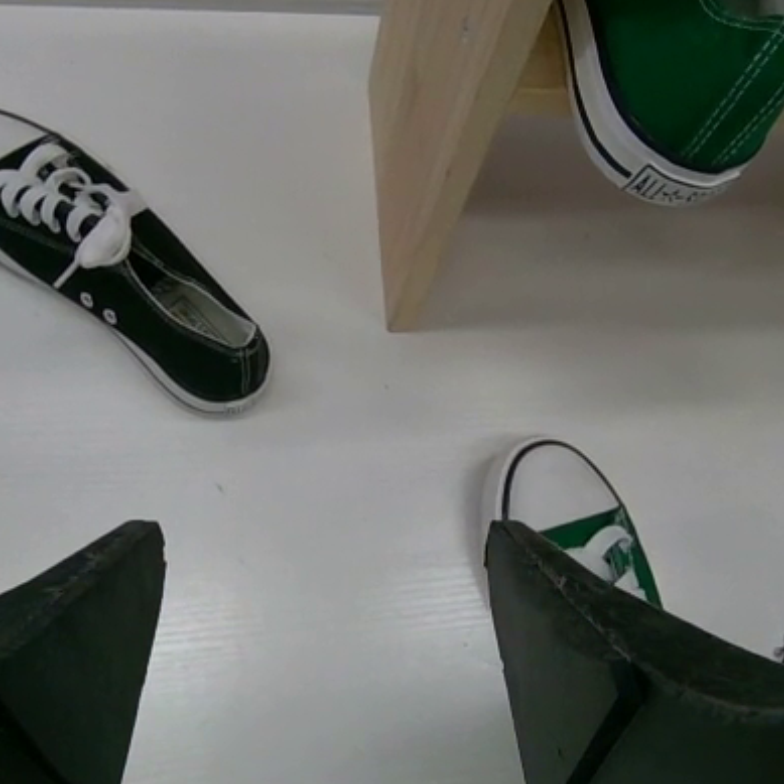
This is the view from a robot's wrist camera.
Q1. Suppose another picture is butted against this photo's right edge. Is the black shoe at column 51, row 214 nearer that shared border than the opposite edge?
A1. No.

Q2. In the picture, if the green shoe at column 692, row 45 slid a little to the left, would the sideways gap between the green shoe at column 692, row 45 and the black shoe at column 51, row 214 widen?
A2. No.

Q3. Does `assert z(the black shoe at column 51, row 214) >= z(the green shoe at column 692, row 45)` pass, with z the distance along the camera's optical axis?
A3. Yes.

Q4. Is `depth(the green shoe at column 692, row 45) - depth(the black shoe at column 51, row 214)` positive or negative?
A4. Negative.

